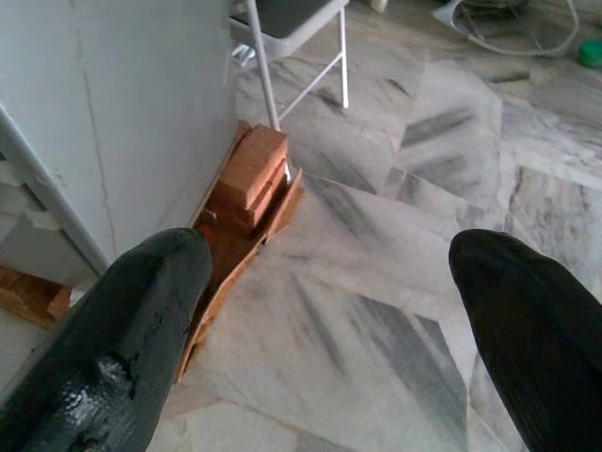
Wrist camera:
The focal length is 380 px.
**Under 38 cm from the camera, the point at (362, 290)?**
No

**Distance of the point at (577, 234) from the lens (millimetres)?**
1062 mm

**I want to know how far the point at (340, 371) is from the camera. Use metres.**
0.800 m

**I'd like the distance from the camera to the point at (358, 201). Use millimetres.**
1056 mm

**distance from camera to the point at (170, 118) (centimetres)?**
55.5 cm

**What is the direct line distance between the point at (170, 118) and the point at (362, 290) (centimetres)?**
57.8 cm

